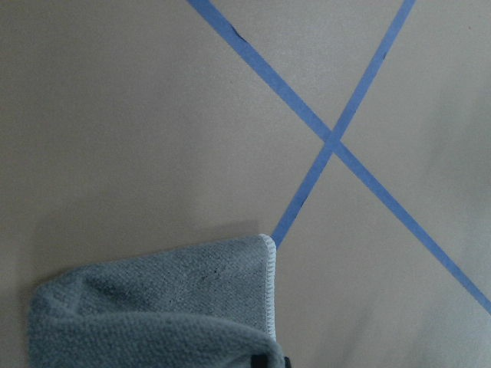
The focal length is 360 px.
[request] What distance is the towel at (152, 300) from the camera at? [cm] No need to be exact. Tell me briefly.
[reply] Around 18 centimeters.
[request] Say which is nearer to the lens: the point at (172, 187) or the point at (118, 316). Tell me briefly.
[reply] Looks like the point at (118, 316).
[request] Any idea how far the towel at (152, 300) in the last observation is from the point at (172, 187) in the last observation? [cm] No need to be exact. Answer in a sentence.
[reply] It's about 6 centimeters.
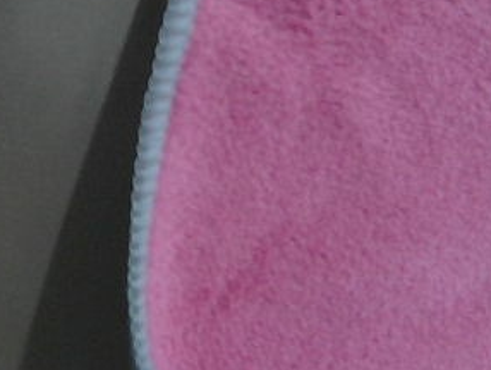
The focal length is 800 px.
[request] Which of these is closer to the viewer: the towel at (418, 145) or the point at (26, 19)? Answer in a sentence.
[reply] That's the point at (26, 19).
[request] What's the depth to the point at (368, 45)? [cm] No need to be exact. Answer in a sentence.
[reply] The camera is 18 centimeters from the point at (368, 45).
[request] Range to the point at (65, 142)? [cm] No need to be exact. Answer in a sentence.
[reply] The camera is 15 centimeters from the point at (65, 142).
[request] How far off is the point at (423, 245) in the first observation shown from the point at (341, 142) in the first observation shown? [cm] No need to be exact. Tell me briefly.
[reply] Around 13 centimeters.
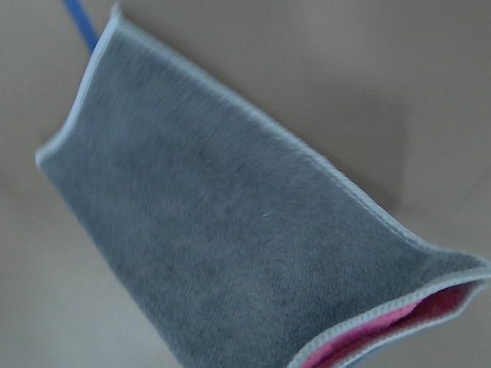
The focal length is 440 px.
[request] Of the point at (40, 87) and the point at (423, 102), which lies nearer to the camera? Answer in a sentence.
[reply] The point at (423, 102) is closer.
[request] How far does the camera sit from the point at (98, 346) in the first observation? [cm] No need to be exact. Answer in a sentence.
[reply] That's 16 centimeters.
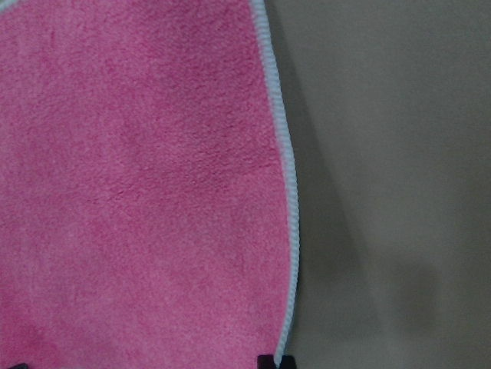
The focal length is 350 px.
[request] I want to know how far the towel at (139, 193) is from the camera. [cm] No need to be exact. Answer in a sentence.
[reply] It's about 20 centimeters away.
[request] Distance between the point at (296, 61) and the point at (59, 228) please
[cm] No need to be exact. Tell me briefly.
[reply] About 17 centimeters apart.
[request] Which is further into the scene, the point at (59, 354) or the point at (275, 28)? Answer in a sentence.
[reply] The more distant is the point at (59, 354).
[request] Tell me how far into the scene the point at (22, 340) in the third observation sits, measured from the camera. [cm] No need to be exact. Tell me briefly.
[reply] Looks like 42 centimeters.
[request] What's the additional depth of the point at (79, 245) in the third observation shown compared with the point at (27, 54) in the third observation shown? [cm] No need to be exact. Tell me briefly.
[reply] 6 centimeters.
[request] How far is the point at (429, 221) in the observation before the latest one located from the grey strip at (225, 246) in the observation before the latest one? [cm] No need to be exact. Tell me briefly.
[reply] Estimated: 11 centimeters.
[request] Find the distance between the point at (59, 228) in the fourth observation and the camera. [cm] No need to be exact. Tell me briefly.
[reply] About 22 centimeters from the camera.
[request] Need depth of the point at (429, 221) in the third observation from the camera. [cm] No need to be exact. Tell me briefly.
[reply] Estimated at 23 centimeters.
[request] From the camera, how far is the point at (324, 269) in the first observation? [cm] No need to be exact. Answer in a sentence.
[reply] The camera is 26 centimeters from the point at (324, 269) in the first observation.
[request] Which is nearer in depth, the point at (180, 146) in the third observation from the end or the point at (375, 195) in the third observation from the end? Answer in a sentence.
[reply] The nearer one is the point at (180, 146) in the third observation from the end.
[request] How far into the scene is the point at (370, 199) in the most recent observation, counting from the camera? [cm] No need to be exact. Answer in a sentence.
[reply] It's 16 centimeters away.
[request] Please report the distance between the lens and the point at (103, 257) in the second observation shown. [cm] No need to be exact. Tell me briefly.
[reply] Approximately 16 centimeters.
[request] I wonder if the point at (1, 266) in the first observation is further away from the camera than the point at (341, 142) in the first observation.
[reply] No.
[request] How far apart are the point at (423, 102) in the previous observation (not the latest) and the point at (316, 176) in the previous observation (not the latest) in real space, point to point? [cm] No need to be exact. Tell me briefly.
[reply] Straight line: 6 centimeters.
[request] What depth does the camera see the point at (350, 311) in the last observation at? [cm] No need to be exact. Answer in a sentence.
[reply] The point at (350, 311) in the last observation sits about 17 centimeters away.
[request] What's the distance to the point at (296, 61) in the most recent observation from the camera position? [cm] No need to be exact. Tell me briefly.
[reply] 17 centimeters from the camera.
